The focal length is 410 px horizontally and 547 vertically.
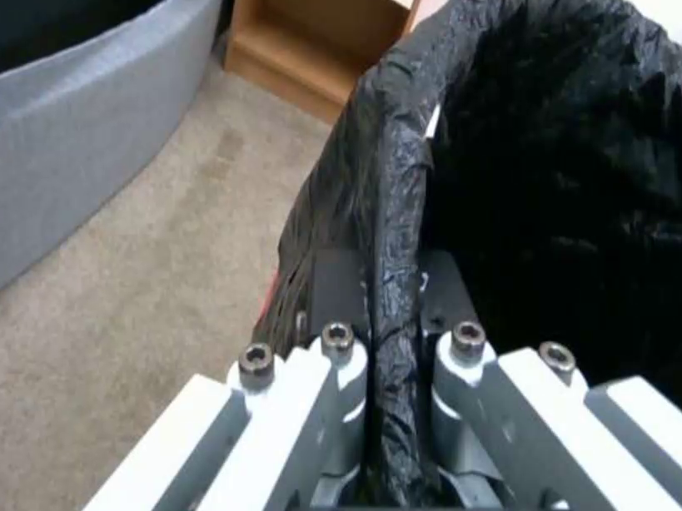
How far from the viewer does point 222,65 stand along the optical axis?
3.253 ft

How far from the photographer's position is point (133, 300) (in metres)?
0.544

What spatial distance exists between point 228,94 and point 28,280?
21.30 inches

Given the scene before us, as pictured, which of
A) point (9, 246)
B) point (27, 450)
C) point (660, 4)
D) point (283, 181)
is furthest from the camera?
point (660, 4)

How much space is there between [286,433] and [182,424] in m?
0.020

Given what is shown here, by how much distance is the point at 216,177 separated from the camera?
0.752 metres

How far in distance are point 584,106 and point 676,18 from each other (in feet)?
4.309

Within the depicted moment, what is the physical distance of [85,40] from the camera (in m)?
0.503

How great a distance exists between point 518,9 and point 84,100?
511mm

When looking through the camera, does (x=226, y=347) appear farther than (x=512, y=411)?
Yes

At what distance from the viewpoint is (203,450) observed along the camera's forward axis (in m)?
0.071

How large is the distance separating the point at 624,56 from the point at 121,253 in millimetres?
598

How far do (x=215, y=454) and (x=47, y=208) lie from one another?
0.542 metres

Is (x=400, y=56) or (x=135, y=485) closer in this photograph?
(x=135, y=485)

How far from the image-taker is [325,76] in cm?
104.0

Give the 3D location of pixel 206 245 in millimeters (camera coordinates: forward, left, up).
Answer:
(650, 215, 13)

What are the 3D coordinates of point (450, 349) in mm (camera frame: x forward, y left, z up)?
(87, -23, -15)

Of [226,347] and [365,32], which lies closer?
[226,347]

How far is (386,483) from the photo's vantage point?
85mm

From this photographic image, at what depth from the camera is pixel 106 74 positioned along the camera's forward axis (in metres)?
0.508

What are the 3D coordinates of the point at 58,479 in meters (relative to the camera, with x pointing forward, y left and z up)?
(0.401, 0.280, -0.167)

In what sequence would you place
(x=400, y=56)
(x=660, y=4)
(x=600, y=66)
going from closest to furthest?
1. (x=400, y=56)
2. (x=600, y=66)
3. (x=660, y=4)

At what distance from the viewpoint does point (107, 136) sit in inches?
21.75
